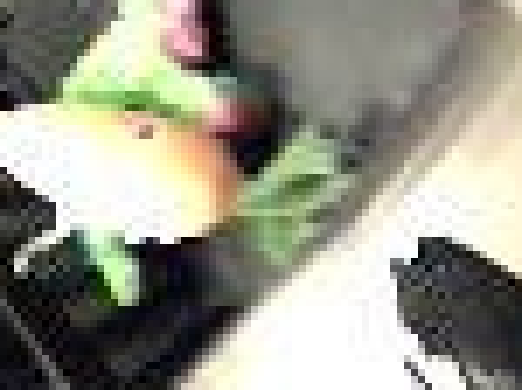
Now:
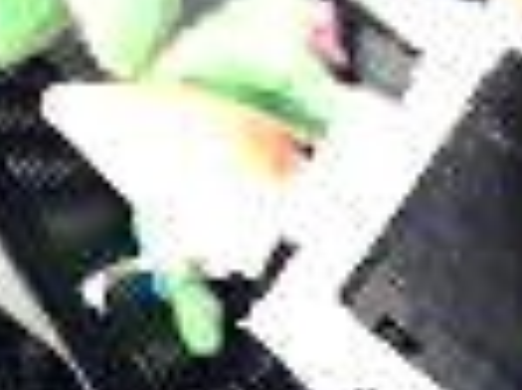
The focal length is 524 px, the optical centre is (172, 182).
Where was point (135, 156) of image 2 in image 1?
[30, 161]
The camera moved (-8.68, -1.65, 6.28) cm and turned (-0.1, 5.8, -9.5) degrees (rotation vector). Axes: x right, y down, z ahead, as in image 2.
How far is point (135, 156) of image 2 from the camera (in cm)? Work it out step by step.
Match in image 1: (30, 161)
Lens distortion: small
With the camera's turn undone = (30, 161) rotated by (0.1, -5.8, 9.5) degrees = (-23, 131)
Parallax in x = -23 - 135 = -158 px
Pixels from centre = -23 - 172 = -195 px
Depth = (focal length × move right - pixels from centre × move ahead) / parallax = (524 × (-8.68) - (-195) × 6.28) / (-158) = (-4548.32 - (-1224.6)) / (-158) = -3323.72 / (-158) = 21.0 cm
